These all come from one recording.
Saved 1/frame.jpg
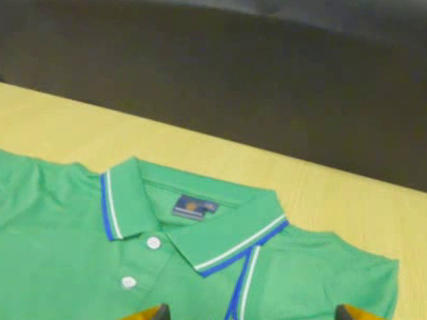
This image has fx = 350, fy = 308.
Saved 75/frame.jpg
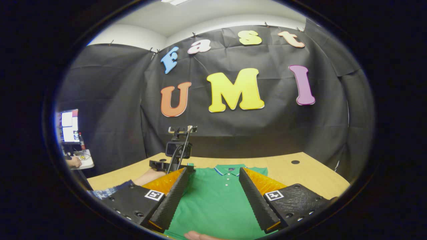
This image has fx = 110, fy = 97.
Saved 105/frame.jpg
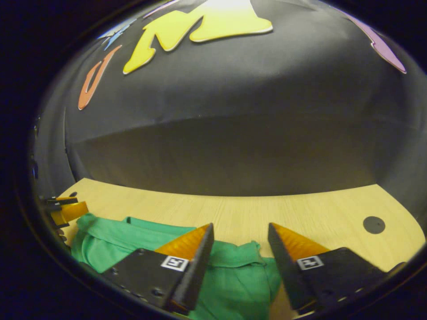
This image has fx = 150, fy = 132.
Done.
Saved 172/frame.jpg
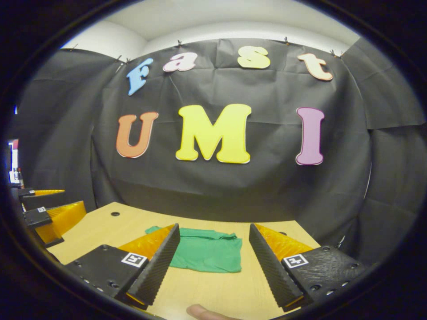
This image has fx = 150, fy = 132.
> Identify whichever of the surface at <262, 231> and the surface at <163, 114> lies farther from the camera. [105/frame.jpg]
The surface at <163, 114>, I'd say.
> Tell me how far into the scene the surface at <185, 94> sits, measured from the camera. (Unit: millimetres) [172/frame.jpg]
Maybe 686 millimeters.
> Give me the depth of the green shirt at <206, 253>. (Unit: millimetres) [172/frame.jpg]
That's 410 millimeters.
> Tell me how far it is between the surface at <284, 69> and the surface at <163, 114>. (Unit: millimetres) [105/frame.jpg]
The distance is about 203 millimeters.
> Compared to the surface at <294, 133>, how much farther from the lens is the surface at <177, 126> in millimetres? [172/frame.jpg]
Roughly 120 millimeters.
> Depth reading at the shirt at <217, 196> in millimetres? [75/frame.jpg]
303 millimeters.
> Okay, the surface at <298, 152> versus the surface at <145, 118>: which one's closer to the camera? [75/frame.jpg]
The surface at <298, 152>, by the look of it.
